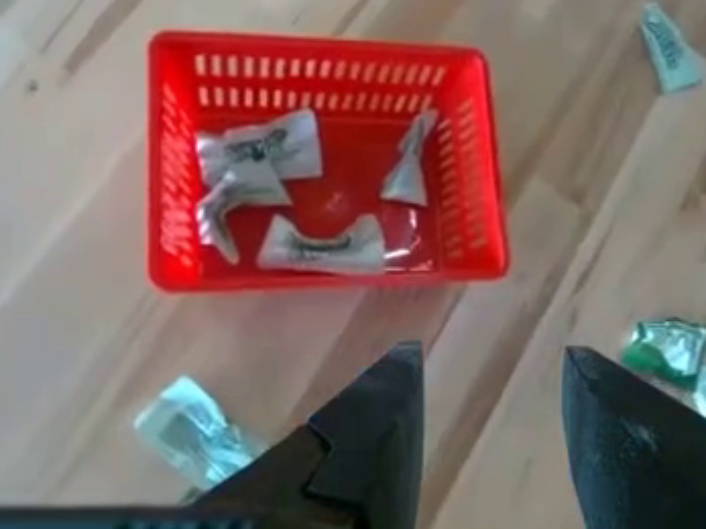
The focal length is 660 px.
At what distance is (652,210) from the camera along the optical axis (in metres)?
0.374

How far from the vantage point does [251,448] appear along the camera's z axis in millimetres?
314

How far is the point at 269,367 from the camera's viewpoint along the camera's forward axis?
1.063 feet

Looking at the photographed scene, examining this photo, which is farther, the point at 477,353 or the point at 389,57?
the point at 477,353

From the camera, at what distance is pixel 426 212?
13.73 inches

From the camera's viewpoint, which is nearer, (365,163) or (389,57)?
(389,57)

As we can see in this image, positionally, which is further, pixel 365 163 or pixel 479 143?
pixel 365 163

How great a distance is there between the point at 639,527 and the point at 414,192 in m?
0.278

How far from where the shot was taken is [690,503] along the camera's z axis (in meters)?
0.063

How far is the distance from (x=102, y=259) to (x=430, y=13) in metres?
0.222

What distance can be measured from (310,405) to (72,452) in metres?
0.104

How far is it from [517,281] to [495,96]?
0.109 m

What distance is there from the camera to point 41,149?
33.0cm

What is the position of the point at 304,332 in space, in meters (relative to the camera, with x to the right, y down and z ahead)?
(-0.023, 0.033, 0.330)

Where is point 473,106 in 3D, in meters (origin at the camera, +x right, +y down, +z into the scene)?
(0.059, -0.077, 0.317)

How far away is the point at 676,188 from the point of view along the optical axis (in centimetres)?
38.0

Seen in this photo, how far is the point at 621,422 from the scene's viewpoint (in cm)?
7.9

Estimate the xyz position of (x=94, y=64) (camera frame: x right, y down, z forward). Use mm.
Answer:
(-125, -99, 343)

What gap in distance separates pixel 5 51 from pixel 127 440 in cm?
19.4

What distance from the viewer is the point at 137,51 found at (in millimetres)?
348

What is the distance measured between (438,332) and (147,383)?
0.141 m
